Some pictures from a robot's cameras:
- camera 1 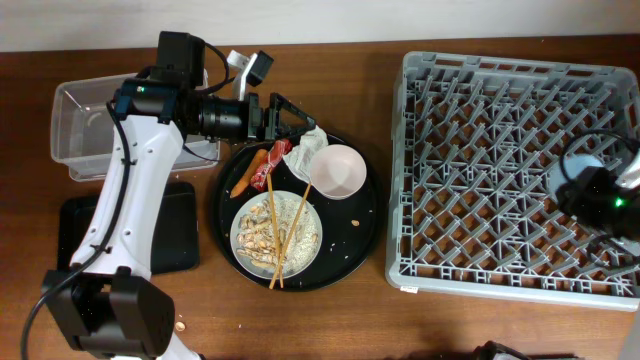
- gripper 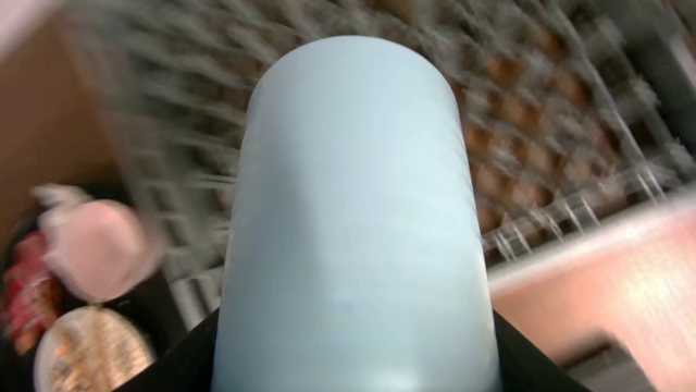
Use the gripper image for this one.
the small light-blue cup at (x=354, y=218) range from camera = 3 in
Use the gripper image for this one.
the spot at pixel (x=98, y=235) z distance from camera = 18 in
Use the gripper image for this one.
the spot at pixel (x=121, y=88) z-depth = 15 in
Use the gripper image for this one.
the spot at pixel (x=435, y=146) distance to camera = 3 in
